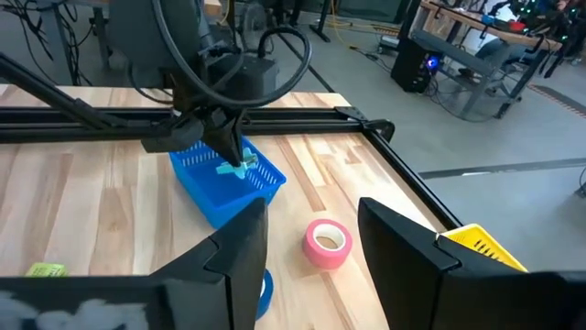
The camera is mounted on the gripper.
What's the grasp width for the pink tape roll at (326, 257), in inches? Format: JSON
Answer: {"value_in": 2.3}
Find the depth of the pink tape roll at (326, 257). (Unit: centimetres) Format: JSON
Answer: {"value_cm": 36.3}
